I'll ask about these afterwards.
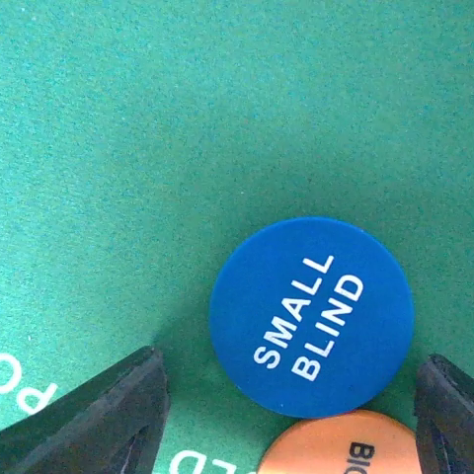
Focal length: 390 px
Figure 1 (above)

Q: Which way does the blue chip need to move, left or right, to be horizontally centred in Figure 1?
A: Left.
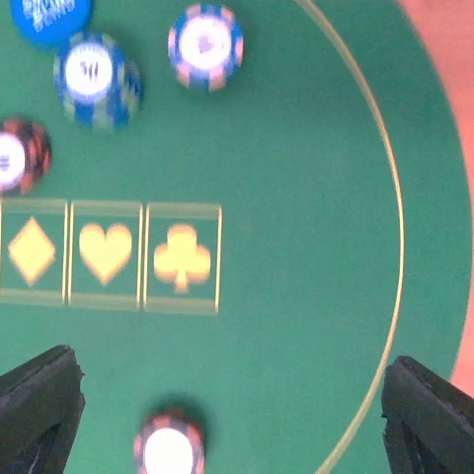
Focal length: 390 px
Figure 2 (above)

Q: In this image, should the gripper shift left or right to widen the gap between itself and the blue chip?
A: Right.
